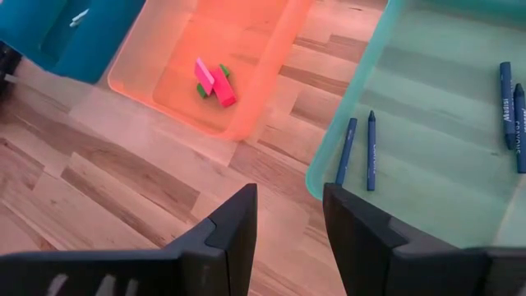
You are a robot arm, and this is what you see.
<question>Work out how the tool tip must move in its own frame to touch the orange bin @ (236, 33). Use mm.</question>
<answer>The gripper should go 56 millimeters to the left, 76 millimeters up and 304 millimeters forward.</answer>
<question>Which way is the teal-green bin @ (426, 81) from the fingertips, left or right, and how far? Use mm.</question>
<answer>Around 162 millimeters to the right.</answer>
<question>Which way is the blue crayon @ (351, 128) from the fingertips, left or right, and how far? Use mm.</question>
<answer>Around 82 millimeters to the right.</answer>
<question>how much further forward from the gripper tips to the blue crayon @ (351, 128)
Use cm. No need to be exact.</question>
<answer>Around 19 centimeters to go.</answer>
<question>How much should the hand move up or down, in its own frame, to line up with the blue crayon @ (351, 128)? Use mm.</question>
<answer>Move the gripper 28 millimeters down.</answer>
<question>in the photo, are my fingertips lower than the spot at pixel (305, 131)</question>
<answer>Yep.</answer>
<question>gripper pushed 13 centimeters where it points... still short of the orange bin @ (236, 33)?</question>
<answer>yep</answer>
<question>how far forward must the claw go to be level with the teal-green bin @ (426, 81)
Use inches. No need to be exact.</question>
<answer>8 inches along the approach axis.</answer>
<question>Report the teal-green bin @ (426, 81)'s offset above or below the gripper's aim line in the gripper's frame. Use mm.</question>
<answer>Move the gripper 22 millimeters up.</answer>
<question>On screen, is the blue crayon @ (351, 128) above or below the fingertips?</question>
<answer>In the frame, the blue crayon @ (351, 128) is above the fingertips.</answer>
